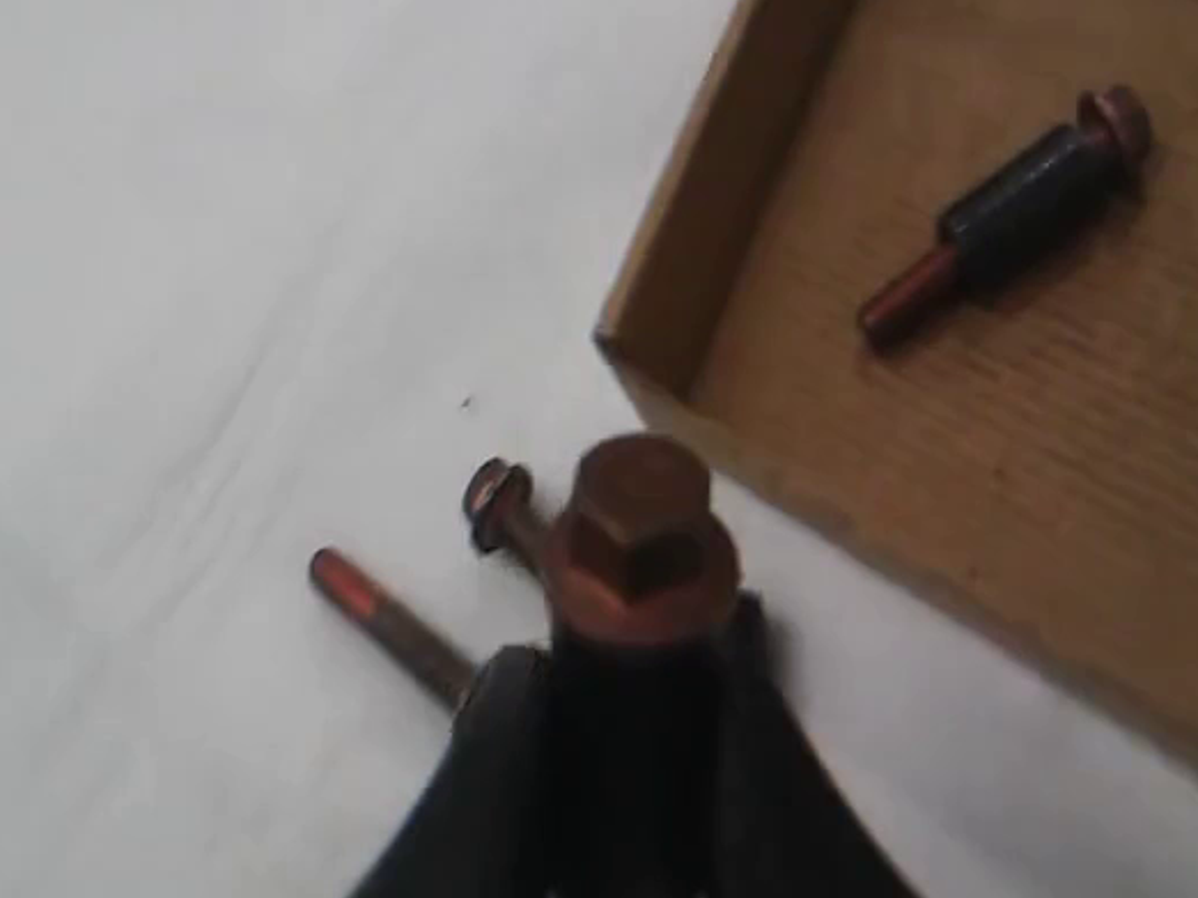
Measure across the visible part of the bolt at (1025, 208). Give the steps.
Actual size ≈ 7.8 cm
Opposite edges: (869, 340), (1145, 108)
Apparent size = sqrt((1145 - 869)^2 + (340 - 108)^2) = 361 px
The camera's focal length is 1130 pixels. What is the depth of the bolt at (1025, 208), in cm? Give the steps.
Depth = focal length * actual size / apparent size = 1130 * 7.8 / 361 = 24.4 cm
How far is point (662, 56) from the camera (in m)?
0.306
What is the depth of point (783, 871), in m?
0.078
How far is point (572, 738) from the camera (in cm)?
10.6
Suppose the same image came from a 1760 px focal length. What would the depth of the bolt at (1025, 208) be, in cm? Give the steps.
Depth = focal length * actual size / apparent size = 1760 * 7.8 / 361 = 38.0 cm
